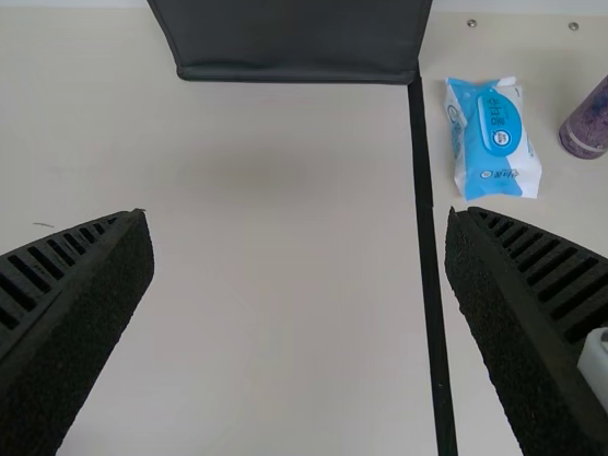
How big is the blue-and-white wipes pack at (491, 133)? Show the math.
True size ≈ 12.4 cm
Endpoints: (485, 83), (500, 192)
Apparent size = √((500 − 485)² + (192 − 83)²) = 110 px
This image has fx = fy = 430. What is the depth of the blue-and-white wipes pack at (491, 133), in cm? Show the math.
Depth = focal length × true size ÷ apparent size = 430 × 12.4 ÷ 110 = 48.5 cm
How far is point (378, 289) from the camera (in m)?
0.431
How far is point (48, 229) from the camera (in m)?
0.453
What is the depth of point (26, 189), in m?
0.470
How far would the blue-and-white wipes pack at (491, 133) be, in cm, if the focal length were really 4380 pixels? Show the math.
Depth = focal length × true size ÷ apparent size = 4380 × 12.4 ÷ 110 = 493.7 cm
